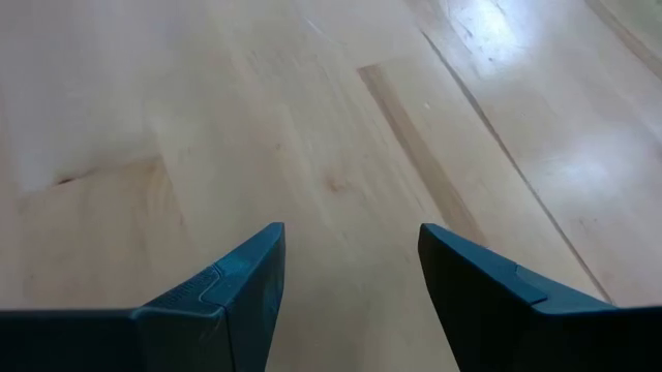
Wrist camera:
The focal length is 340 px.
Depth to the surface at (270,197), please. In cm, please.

approx. 12 centimetres

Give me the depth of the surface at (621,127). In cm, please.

approx. 17 centimetres

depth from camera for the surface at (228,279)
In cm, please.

approx. 7 centimetres

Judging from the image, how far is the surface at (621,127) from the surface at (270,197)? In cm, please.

approx. 17 centimetres

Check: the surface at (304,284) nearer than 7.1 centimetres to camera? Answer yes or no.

no

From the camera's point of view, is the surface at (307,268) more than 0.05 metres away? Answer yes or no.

yes

